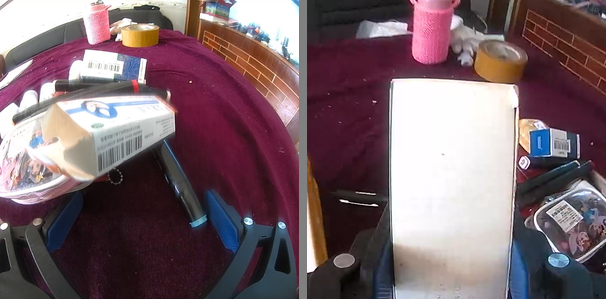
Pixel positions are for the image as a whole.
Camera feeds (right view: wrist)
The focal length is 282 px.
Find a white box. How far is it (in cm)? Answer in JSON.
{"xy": [452, 207], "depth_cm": 9.2}
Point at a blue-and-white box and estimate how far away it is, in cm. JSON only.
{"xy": [554, 143], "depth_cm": 33.4}
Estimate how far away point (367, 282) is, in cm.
7.0
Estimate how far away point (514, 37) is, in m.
0.775
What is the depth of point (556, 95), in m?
0.543
